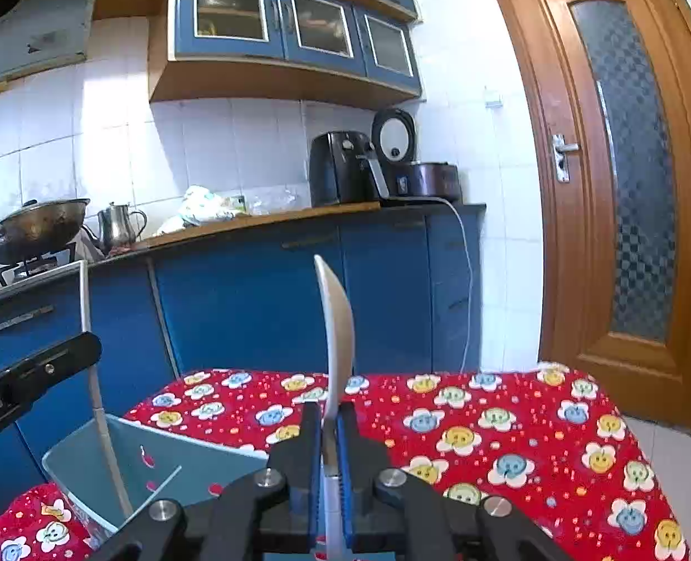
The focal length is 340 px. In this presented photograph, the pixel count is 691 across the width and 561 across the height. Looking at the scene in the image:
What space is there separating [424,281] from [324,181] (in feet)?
1.579

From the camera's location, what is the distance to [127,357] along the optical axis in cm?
54.7

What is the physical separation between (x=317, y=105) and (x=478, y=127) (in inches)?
27.31

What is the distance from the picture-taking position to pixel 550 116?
1.000 m

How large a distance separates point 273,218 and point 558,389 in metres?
0.614

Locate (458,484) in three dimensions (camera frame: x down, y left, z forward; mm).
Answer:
(150, -89, 214)

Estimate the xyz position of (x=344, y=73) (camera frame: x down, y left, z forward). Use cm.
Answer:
(-77.4, -0.6, 110.2)

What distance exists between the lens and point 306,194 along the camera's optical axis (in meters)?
1.398

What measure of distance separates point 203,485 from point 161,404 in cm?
27.9

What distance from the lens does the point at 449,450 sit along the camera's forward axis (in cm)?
25.6

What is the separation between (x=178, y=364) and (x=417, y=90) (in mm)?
1447

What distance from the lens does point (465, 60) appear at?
3.947ft

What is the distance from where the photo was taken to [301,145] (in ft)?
4.451

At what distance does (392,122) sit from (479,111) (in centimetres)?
38.5

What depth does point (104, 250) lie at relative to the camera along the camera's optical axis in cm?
83.7

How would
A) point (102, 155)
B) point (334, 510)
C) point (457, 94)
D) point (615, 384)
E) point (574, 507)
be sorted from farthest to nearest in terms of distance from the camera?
point (457, 94), point (615, 384), point (102, 155), point (574, 507), point (334, 510)

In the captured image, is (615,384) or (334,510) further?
(615,384)

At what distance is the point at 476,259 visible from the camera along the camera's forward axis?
1.362m

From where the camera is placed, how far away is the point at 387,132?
4.544 feet

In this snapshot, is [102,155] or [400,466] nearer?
[400,466]

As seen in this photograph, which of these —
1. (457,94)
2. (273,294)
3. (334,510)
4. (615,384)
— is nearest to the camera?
(334,510)

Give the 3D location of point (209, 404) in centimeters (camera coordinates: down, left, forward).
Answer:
(14.9, 16.7, 37.5)

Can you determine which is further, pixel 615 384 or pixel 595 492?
pixel 615 384
